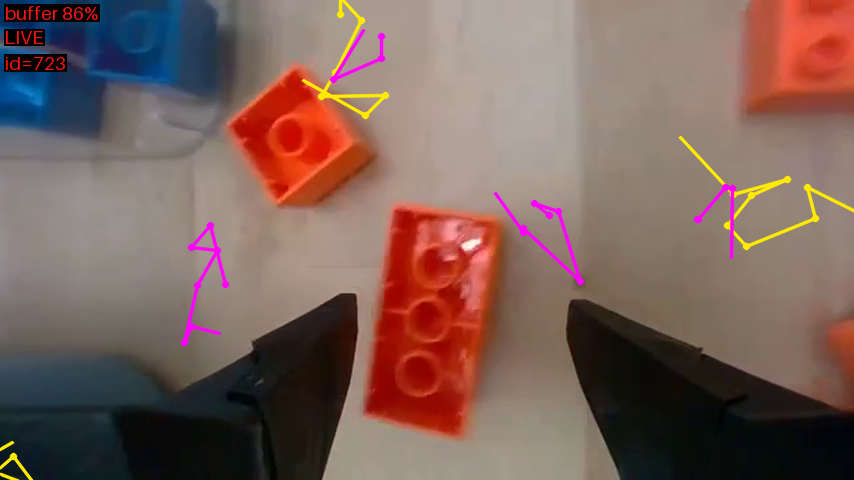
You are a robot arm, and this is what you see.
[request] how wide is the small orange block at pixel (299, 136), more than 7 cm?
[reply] no
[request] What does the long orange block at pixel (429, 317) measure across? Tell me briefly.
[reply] Close to 3.2 cm.
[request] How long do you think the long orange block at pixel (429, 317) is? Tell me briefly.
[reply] 6.7 cm, roughly.
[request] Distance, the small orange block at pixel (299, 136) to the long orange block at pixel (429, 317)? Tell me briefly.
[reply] Close to 7.1 cm.
